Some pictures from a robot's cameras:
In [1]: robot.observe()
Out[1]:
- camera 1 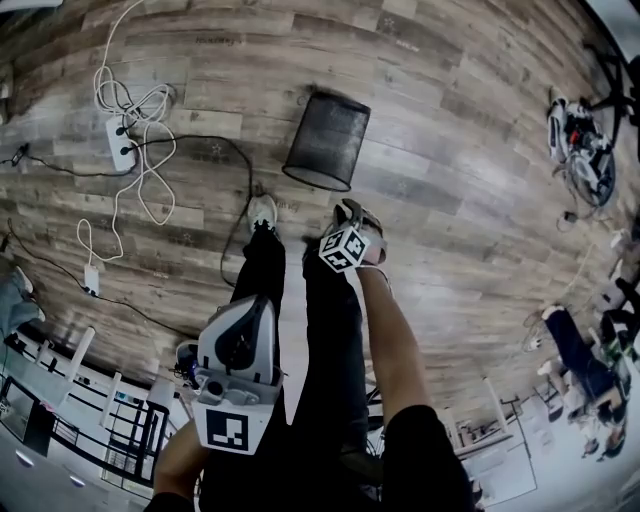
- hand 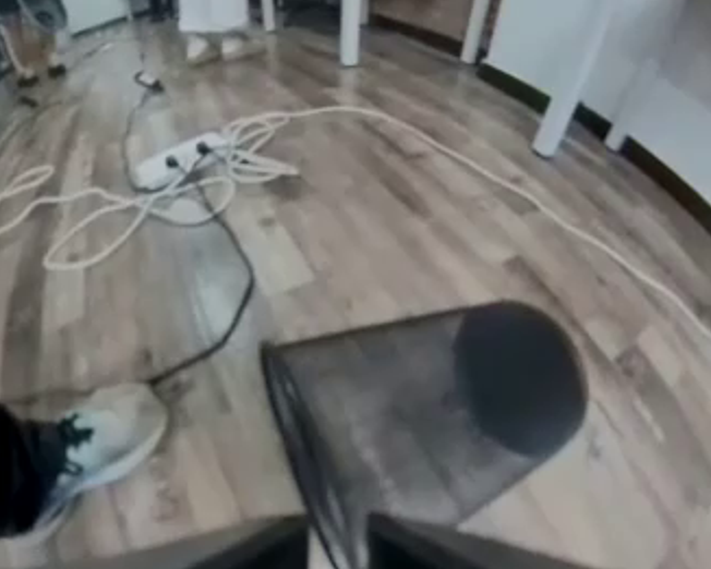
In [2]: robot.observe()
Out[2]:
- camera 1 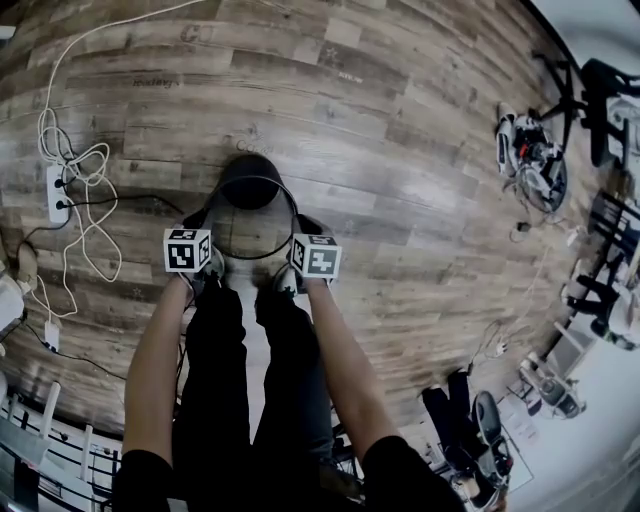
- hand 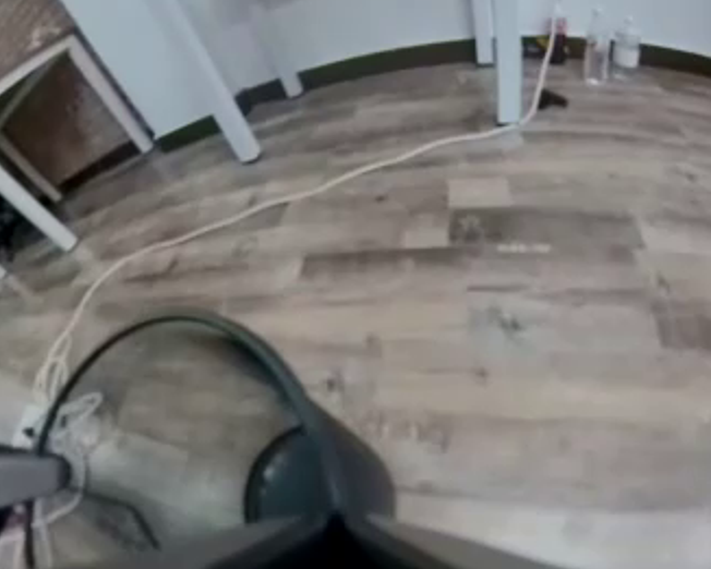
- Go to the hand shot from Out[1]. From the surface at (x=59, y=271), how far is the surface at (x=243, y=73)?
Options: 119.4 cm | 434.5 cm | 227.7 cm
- 119.4 cm
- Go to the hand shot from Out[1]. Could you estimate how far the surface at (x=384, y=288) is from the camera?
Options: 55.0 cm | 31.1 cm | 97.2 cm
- 55.0 cm
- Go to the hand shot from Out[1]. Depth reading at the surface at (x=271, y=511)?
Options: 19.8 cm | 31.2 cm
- 31.2 cm
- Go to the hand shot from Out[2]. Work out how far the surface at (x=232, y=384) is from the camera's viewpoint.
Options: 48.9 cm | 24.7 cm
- 48.9 cm
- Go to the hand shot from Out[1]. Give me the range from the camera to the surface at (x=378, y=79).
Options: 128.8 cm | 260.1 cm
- 128.8 cm
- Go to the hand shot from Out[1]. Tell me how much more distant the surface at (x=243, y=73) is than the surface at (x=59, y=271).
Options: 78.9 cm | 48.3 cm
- 78.9 cm
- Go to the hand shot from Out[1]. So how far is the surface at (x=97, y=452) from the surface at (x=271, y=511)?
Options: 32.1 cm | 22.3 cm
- 22.3 cm
